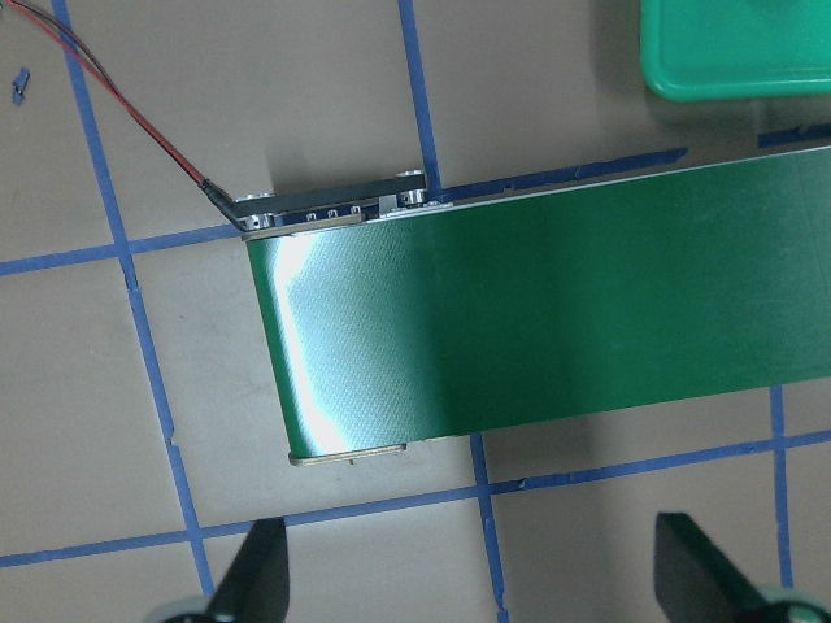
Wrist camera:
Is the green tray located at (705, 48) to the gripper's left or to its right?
Right.
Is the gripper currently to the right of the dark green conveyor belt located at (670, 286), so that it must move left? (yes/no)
No.
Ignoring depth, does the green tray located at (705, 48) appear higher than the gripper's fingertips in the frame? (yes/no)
Yes.
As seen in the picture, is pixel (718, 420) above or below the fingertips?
Above.
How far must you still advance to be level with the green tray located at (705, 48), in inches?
11.5 in.
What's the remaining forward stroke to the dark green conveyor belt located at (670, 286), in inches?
9.2 in.
